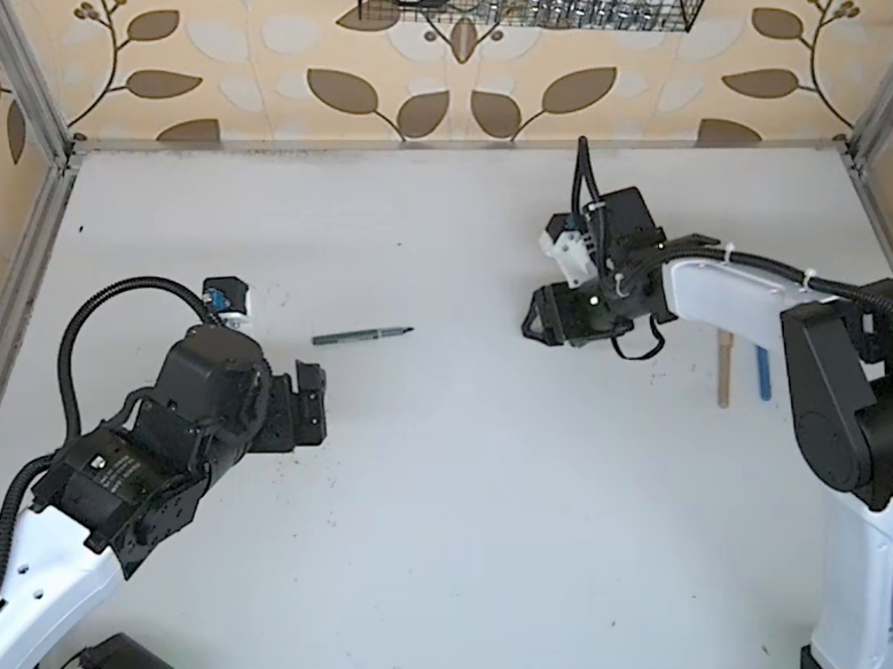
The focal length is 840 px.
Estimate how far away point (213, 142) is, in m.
1.26
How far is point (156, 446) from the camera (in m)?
0.57
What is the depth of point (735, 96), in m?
1.19
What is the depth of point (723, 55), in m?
1.14
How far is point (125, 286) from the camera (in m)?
0.69
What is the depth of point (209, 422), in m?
0.58
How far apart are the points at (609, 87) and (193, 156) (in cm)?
60.3
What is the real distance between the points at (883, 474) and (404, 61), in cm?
78.0
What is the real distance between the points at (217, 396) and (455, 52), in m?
0.69
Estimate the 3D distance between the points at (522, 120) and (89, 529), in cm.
88.1
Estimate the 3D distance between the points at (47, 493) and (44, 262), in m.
0.66
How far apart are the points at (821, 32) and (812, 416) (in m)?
0.72
